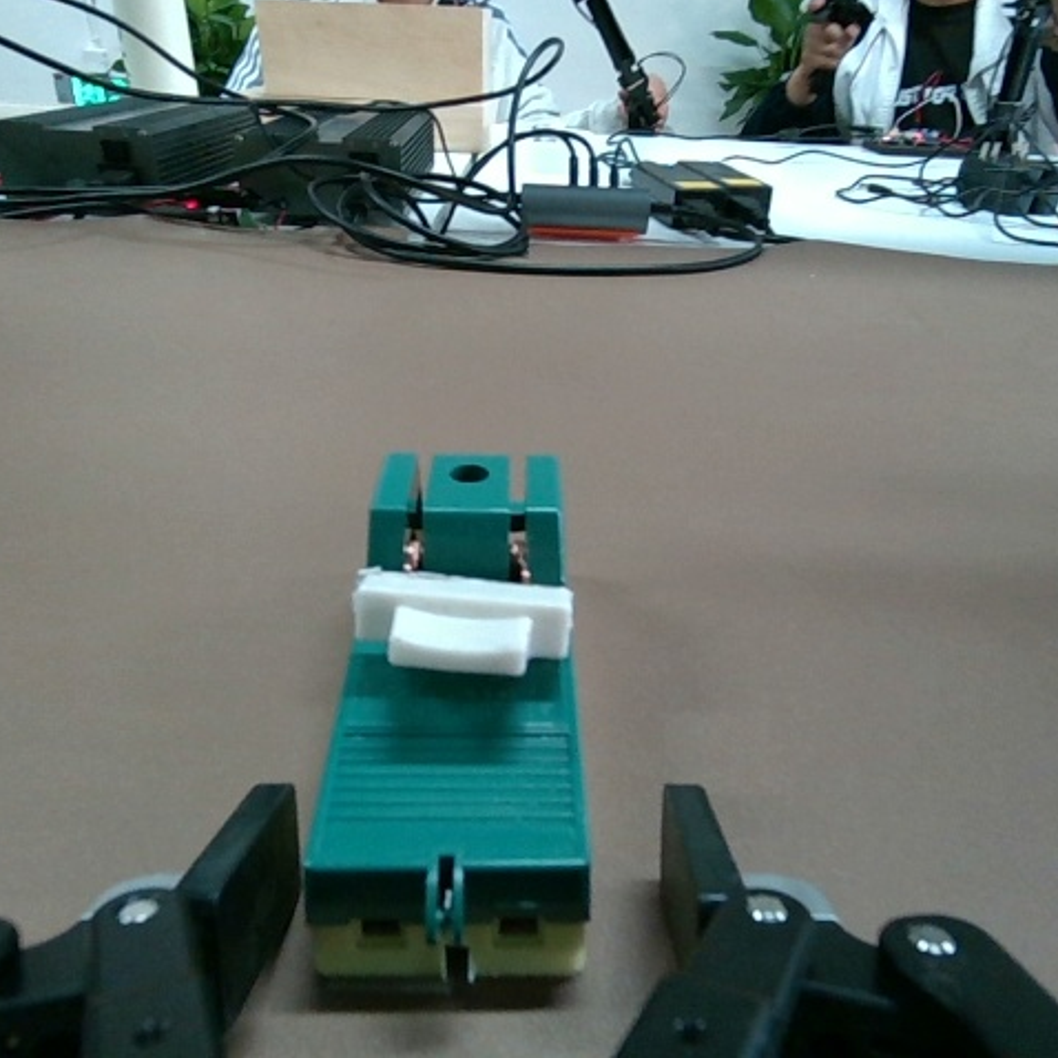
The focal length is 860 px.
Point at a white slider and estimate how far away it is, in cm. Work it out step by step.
Pixel: (441, 620)
Edge pixels: (355, 615), (569, 634)
Span in the image = √((569 − 355)² + (634 − 615)²) = 215 px
Real span ≈ 3.8 cm
Distance = focal length × real span / span in the image = 860 × 3.8 / 215 = 15.2 cm
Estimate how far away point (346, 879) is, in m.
0.128
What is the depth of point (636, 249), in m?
0.574
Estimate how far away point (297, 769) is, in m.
0.180
